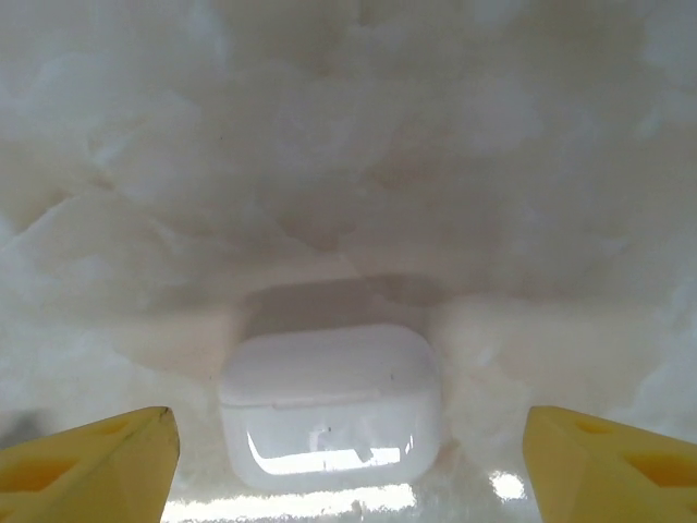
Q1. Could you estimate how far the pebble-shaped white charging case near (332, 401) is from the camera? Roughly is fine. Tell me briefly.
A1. About 11 centimetres.

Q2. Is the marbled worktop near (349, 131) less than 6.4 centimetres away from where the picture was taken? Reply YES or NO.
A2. NO

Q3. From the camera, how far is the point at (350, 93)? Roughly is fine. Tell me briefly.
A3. Roughly 12 centimetres.

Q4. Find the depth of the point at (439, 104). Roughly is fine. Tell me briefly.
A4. Estimated at 12 centimetres.

